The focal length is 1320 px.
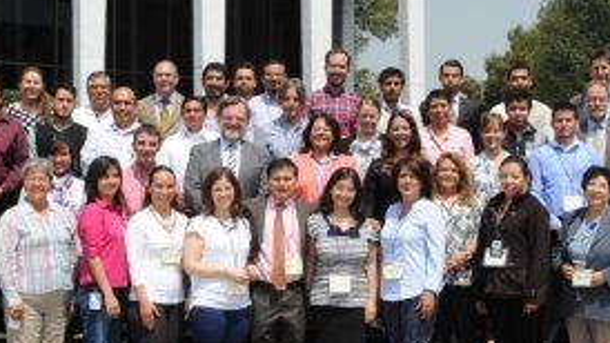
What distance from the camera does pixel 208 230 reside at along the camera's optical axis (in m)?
7.60

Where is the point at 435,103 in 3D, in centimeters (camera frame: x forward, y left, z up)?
(840, -82, 43)

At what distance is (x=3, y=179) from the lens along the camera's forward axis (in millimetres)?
8464

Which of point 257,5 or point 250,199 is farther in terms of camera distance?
point 257,5

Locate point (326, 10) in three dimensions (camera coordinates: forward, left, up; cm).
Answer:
(3329, -53, 407)

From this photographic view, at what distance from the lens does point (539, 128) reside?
936 cm

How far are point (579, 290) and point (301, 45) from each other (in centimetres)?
2644

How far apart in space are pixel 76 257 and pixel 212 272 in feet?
2.59

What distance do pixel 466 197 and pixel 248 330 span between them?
1.52m

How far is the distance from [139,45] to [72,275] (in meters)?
23.9

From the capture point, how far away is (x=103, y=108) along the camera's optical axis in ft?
30.1

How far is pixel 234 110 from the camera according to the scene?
8.44 metres

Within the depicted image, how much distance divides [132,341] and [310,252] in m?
1.14

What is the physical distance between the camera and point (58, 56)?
30071 mm

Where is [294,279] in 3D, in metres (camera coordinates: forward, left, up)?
(7.68, 0.06, -0.62)

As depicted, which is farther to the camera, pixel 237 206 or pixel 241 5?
pixel 241 5

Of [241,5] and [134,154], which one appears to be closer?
[134,154]

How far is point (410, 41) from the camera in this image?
34.0 meters

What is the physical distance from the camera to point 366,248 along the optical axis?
765cm

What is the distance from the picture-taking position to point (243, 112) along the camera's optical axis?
852 cm

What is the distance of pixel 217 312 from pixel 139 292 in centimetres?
46
